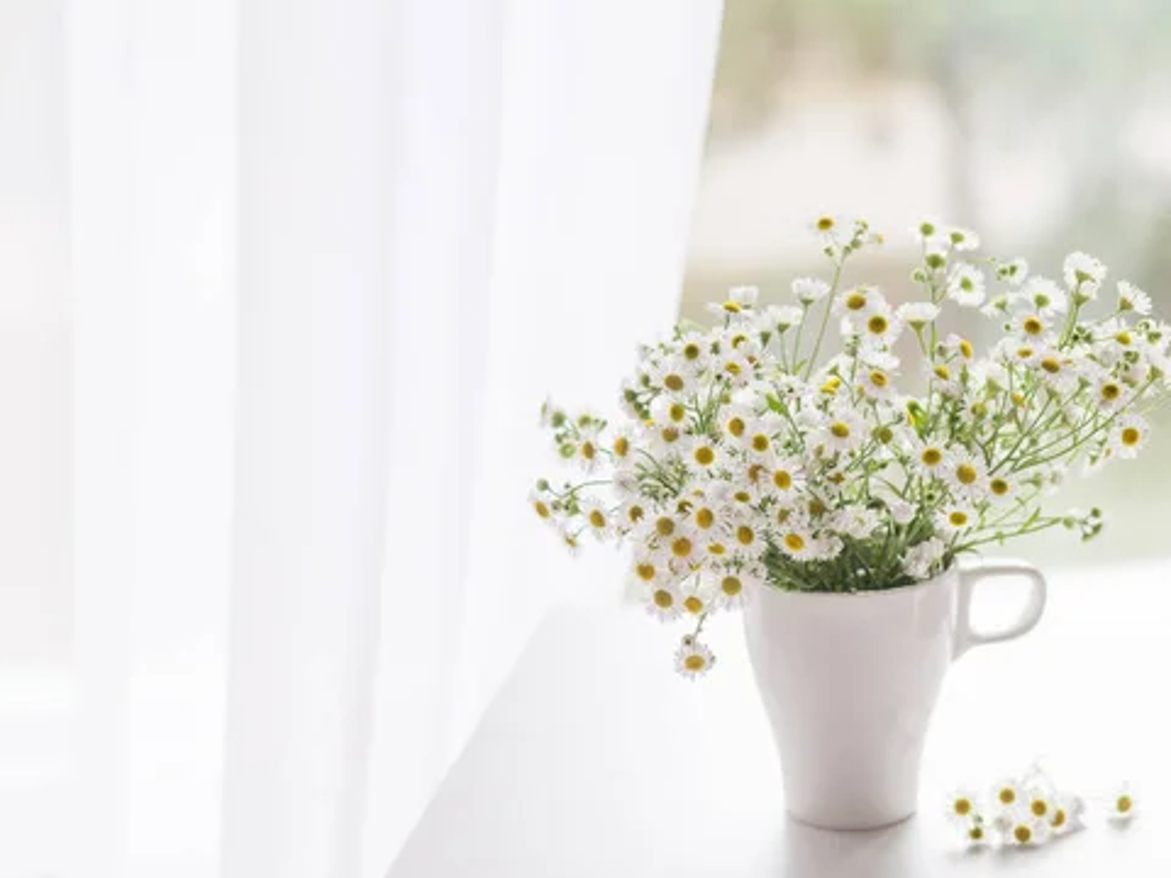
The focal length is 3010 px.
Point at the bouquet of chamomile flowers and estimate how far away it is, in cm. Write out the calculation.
Location: (862, 428)
Edge pixels: (540, 515), (1169, 335)
Apparent size = √((1169 − 540)² + (515 − 335)²) = 654 px
Physical size ≈ 26.4 cm
Distance = focal length × physical size / apparent size = 3010 × 26.4 / 654 = 121.5 cm
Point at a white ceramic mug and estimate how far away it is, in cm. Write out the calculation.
Location: (864, 686)
Edge pixels: (784, 791), (989, 562)
Apparent size = √((989 − 784)² + (791 − 562)²) = 307 px
Physical size ≈ 12.9 cm
Distance = focal length × physical size / apparent size = 3010 × 12.9 / 307 = 126.5 cm
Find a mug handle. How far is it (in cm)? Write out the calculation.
Location: (1013, 628)
Edge pixels: (952, 654), (1038, 571)
Apparent size = √((1038 − 952)² + (654 − 571)²) = 120 px
Physical size ≈ 5.2 cm
Distance = focal length × physical size / apparent size = 3010 × 5.2 / 120 = 130.4 cm
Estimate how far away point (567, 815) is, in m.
1.327
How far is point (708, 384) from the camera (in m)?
1.208
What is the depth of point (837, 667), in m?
1.244
